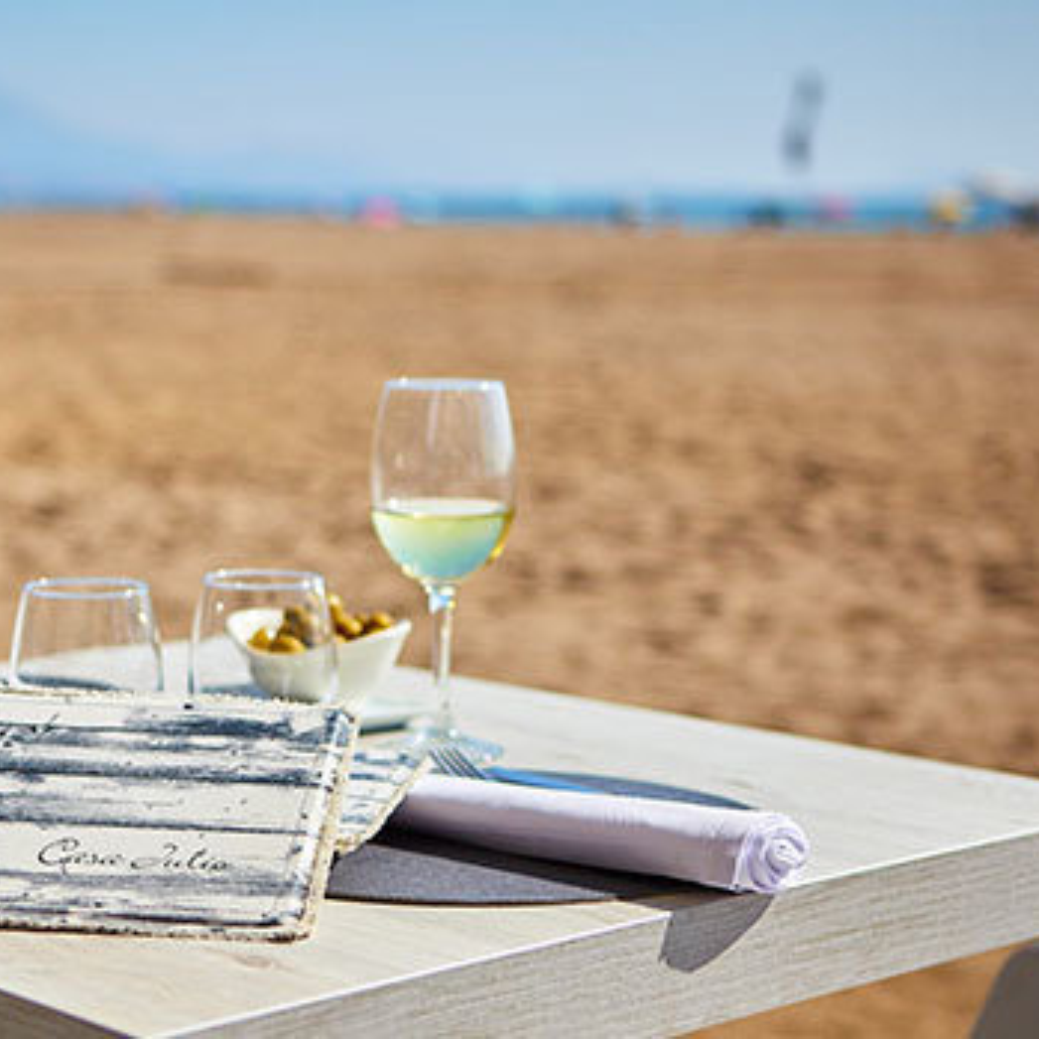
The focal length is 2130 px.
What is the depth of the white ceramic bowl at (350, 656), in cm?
127.4
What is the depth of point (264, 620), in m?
1.241
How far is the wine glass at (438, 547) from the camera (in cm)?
134.4
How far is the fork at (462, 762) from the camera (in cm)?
122.0
